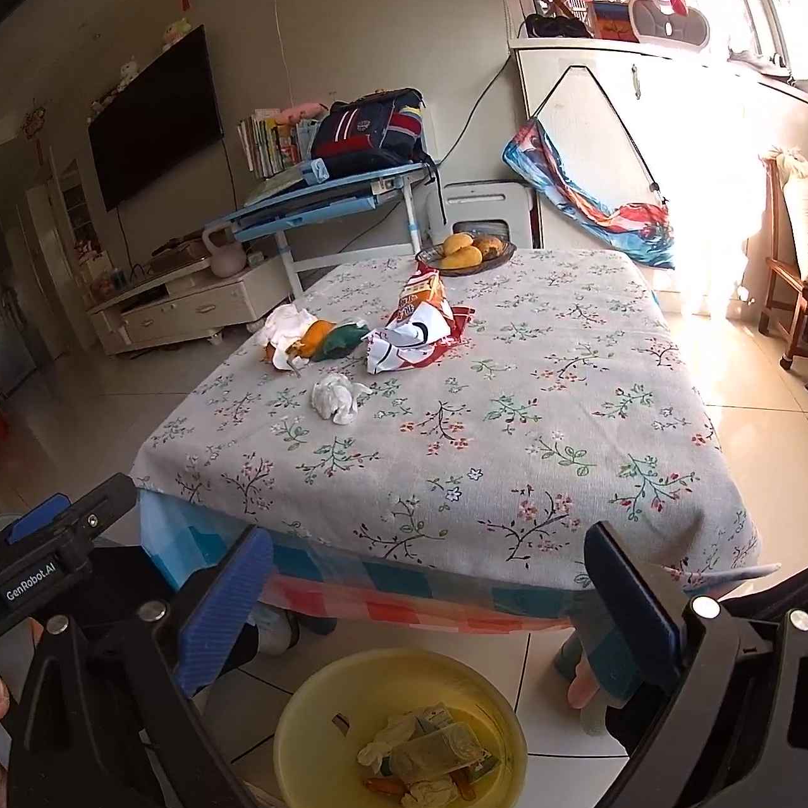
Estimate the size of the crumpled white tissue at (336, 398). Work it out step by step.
True span ≈ 3.8 cm
Edge pixels: (325, 419), (348, 377)
Span in the image = √((348 - 325)² + (419 - 377)²) = 48 px
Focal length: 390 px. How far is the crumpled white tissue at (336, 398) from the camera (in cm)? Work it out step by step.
Depth = focal length × true span / span in the image = 390 × 3.8 / 48 = 30.9 cm
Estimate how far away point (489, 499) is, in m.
0.208
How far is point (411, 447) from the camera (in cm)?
25.4
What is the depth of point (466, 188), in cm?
113.3
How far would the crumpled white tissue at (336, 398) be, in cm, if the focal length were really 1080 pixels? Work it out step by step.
Depth = focal length × true span / span in the image = 1080 × 3.8 / 48 = 85.5 cm
